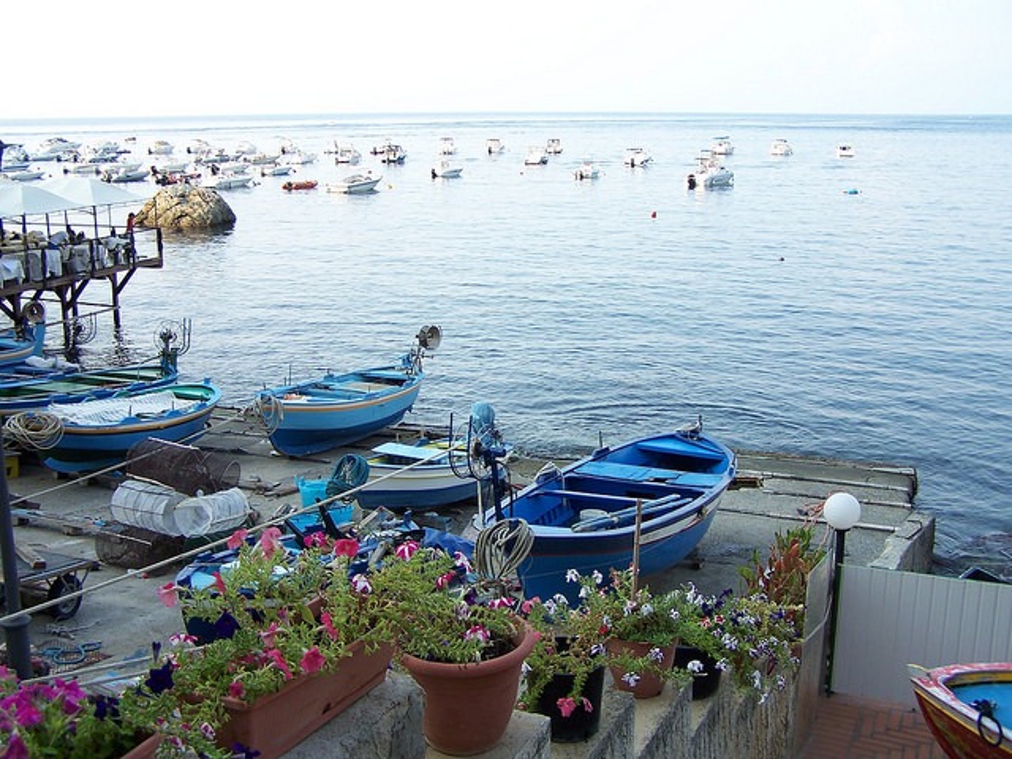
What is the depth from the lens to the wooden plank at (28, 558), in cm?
1002.0
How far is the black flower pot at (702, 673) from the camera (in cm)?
612.1
